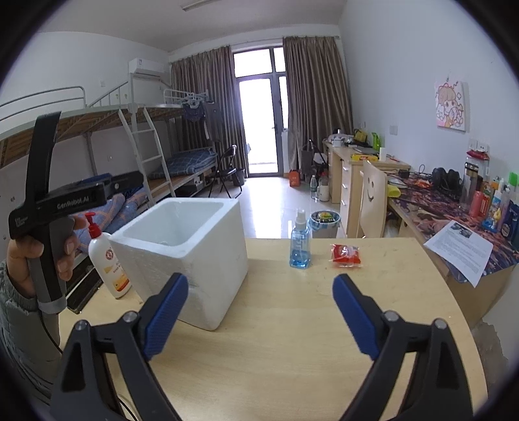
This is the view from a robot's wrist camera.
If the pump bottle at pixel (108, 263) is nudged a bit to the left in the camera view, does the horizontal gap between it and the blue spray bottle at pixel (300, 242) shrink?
no

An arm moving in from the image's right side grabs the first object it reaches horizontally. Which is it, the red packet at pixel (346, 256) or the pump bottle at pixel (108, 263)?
the red packet

